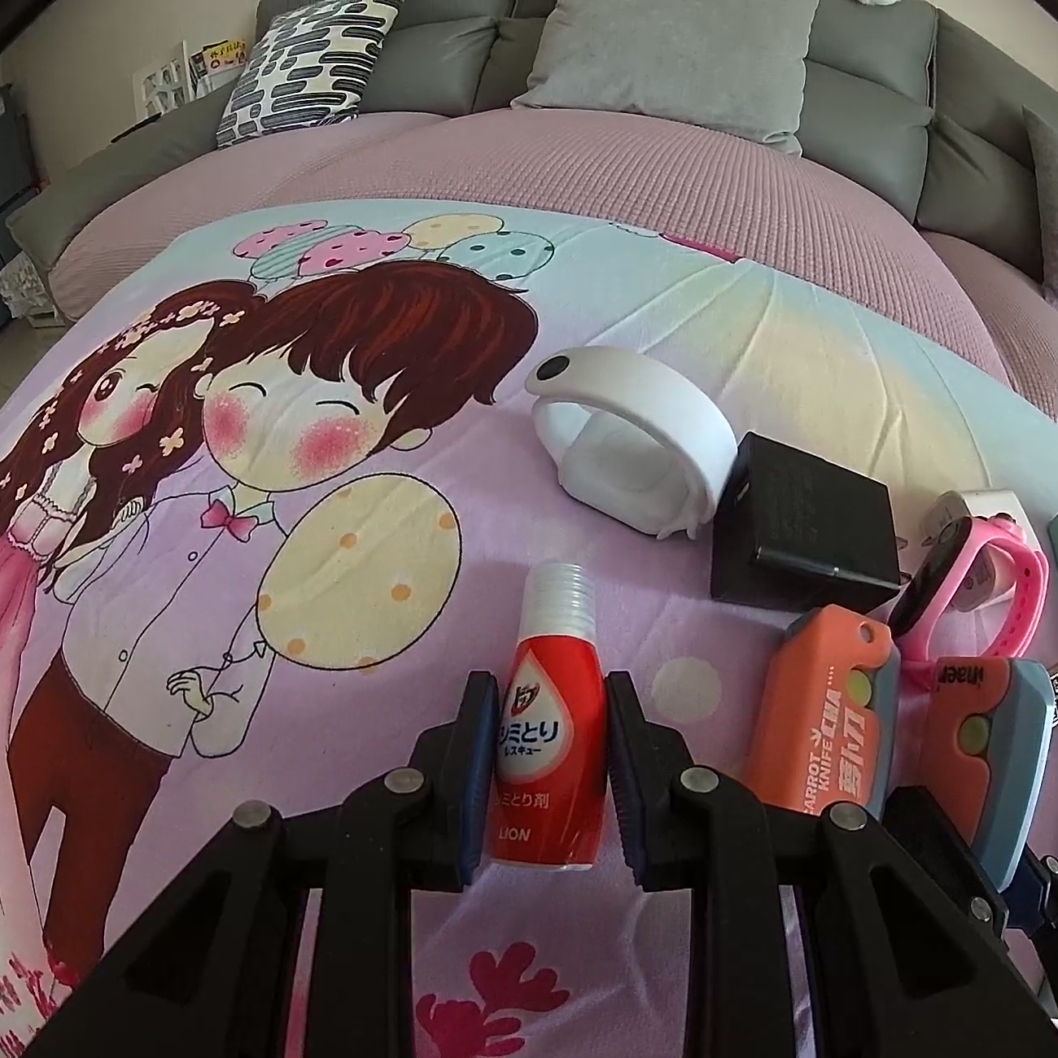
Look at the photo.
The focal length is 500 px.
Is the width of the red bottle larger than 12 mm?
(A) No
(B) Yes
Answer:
(B) Yes
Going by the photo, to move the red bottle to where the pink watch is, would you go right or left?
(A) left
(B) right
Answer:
(B) right
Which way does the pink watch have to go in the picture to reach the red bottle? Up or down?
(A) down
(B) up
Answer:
(A) down
